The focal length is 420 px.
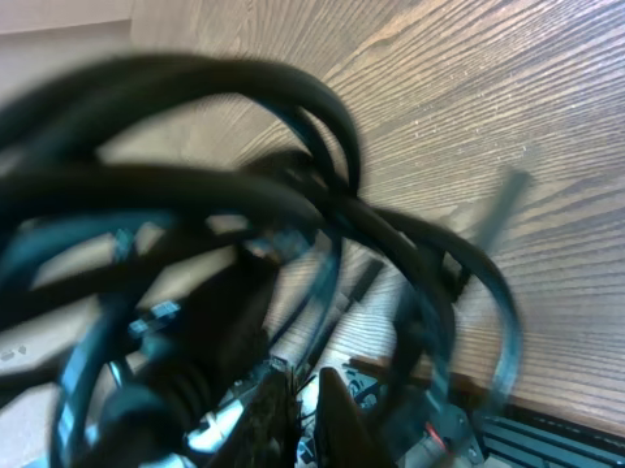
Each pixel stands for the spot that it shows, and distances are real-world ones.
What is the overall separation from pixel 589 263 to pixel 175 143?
34.57 inches

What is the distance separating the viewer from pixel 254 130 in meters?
0.619

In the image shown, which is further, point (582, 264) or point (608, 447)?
point (608, 447)

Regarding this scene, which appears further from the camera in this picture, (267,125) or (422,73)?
(267,125)

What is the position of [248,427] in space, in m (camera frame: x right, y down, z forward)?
(-0.010, 0.030, 0.066)

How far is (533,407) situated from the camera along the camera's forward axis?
15.20 inches

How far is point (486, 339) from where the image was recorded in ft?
1.310

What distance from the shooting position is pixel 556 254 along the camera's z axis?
1.008 feet

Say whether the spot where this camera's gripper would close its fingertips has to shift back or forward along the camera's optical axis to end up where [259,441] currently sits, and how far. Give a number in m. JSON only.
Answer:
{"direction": "back", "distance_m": 0.033}

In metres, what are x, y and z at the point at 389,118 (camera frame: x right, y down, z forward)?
(0.072, -0.107, 0.391)

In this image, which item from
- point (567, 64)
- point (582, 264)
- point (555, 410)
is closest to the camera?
point (567, 64)

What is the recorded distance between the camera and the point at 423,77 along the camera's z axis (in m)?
0.342

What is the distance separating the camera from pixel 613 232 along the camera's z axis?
0.885ft

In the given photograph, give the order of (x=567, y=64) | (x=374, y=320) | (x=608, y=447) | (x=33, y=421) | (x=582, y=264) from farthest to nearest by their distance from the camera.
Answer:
(x=33, y=421) > (x=374, y=320) > (x=608, y=447) > (x=582, y=264) > (x=567, y=64)

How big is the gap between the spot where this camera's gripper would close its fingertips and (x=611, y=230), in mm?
263

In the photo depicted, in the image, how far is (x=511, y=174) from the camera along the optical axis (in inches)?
12.32

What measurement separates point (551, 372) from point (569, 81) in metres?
0.235

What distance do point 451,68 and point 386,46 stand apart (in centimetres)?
6.9

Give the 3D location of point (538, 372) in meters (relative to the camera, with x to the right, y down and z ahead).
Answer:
(0.195, 0.120, 0.364)

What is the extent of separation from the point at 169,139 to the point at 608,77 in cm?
90.2

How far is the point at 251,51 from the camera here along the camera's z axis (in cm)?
54.0

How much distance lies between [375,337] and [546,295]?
10.69 inches

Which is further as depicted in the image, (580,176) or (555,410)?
(555,410)

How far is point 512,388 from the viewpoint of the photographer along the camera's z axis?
397 mm

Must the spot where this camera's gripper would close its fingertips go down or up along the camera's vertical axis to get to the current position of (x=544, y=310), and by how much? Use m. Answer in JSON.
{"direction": "down", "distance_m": 0.026}

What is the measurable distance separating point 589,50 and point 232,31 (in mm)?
446

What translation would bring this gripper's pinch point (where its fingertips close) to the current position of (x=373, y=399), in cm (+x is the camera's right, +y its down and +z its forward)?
(8.3, 19.0, 47.8)
